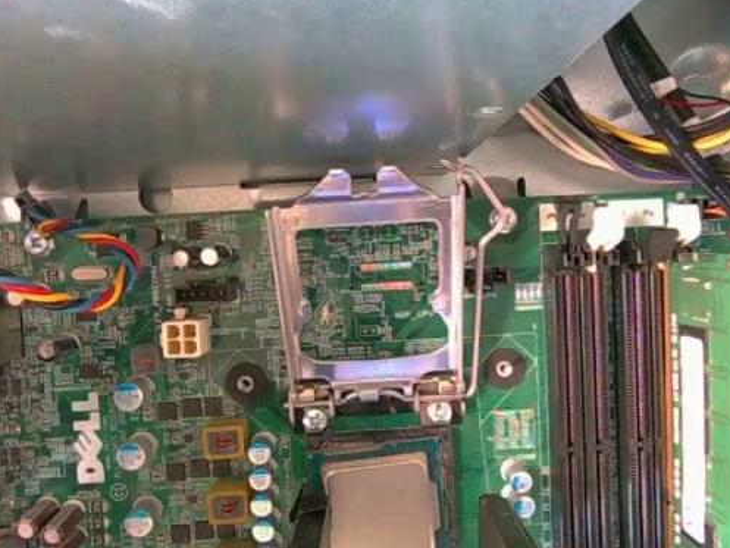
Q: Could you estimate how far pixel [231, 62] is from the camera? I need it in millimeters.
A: 70 millimeters.
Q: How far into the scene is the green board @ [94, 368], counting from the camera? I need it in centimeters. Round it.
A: 17 centimeters.
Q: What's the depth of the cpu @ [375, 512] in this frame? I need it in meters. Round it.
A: 0.16 meters.
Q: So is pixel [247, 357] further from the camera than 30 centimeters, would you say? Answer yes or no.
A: No.
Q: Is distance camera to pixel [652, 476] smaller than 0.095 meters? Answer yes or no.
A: No.
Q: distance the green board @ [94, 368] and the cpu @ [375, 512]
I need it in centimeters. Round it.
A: 9 centimeters.
